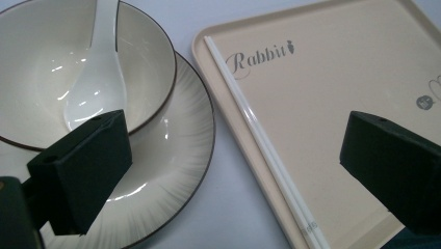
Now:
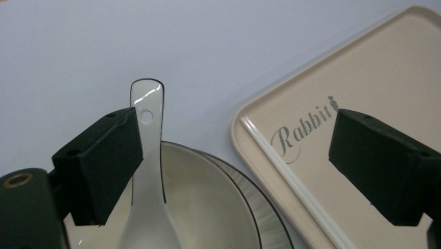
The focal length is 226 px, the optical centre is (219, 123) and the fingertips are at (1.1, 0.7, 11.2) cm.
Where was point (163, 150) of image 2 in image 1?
[121, 10]
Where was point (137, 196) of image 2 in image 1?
[95, 41]
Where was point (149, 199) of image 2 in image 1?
[103, 45]
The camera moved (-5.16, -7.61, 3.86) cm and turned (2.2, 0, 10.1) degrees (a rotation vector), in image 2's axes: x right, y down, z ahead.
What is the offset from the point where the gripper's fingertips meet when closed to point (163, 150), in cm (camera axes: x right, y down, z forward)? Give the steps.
Same point in image 1: (121, 10)
Lens distortion: small
With the camera's turn undone = (121, 10) rotated by (-2.2, 0, -10.1) degrees = (105, 39)
Shift in y = 39 - 150 = -111 px
Pixels from centre = 39 - 123 = -84 px
Depth = (focal length * move down - pixels from centre * move ahead) / shift = (226 * (-7.61) - (-84) * 3.86) / (-111) = (-1719.86 - (-324.24)) / (-111) = -1395.62 / (-111) = 12.6 cm
Right of the camera = (x - centre x) * depth / focal length = (163 - 219) * 12.6 / 226 = -3.1 cm
Down from the camera = (y - centre y) * depth / focal length = (150 - 123) * 12.6 / 226 = 1.5 cm
Offset = (right, down, depth) - fingertips = (-3.1, 1.5, 12.6) - (1.1, 0.7, 11.2) = (-4.2, 0.8, 1.4) cm
Between the fingers? maybe
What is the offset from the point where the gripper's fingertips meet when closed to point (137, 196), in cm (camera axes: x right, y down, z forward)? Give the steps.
Same point in image 1: (95, 41)
Lens distortion: small
With the camera's turn undone = (95, 41) rotated by (-2.2, 0, -10.1) degrees = (85, 73)
Shift in y = 73 - 196 = -123 px
Pixels from centre = 73 - 123 = -50 px
Depth = (focal length * move down - pixels from centre * move ahead) / shift = (226 * (-7.61) - (-50) * 3.86) / (-123) = (-1719.86 - (-193)) / (-123) = -1526.86 / (-123) = 12.4 cm
Right of the camera = (x - centre x) * depth / focal length = (137 - 219) * 12.4 / 226 = -4.5 cm
Down from the camera = (y - centre y) * depth / focal length = (196 - 123) * 12.4 / 226 = 4.0 cm
Offset = (right, down, depth) - fingertips = (-4.5, 4.0, 12.4) - (1.1, 0.7, 11.2) = (-5.6, 3.3, 1.2) cm
Between the fingers? no
